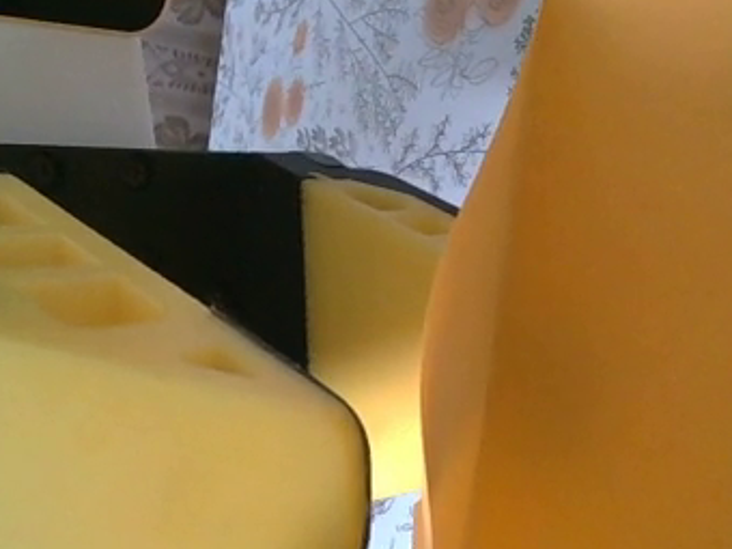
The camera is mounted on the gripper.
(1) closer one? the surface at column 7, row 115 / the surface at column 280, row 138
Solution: the surface at column 7, row 115
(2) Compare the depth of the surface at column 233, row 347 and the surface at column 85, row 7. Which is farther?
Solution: the surface at column 85, row 7
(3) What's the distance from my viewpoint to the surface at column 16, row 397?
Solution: 6.8 centimeters
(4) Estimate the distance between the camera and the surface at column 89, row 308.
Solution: 8.3 centimeters
